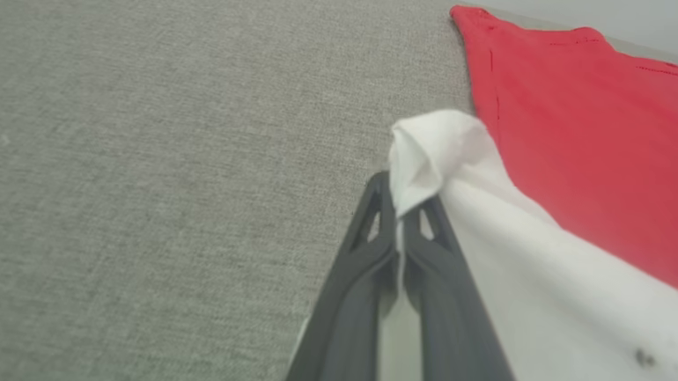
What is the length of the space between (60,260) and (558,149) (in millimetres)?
201

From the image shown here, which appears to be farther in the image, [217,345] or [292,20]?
[292,20]

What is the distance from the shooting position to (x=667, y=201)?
181 millimetres

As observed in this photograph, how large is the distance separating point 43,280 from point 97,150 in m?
0.054

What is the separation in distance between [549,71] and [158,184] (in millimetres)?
220

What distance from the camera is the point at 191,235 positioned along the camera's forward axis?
15.8cm

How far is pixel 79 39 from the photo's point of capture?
0.229m

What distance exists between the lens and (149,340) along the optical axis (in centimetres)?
13.6

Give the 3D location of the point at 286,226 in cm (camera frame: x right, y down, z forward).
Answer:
(-1.8, 1.3, 16.1)

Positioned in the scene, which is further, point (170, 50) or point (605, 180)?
point (170, 50)

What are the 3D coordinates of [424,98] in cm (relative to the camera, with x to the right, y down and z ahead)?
(4.4, -4.7, 21.8)

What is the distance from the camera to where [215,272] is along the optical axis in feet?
0.490

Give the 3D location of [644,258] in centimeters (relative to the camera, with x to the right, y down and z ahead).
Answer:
(12.2, 2.9, 15.9)

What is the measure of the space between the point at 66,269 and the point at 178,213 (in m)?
0.035

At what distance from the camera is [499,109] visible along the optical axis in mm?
211

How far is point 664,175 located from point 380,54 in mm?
165

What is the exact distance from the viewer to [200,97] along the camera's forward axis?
0.203 m

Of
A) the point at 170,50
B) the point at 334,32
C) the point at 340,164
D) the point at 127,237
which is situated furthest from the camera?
the point at 334,32

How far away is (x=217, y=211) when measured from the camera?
16.4cm

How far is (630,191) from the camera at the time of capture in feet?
0.603

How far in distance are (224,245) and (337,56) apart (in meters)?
0.129

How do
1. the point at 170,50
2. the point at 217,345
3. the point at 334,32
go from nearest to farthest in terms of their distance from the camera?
1. the point at 217,345
2. the point at 170,50
3. the point at 334,32
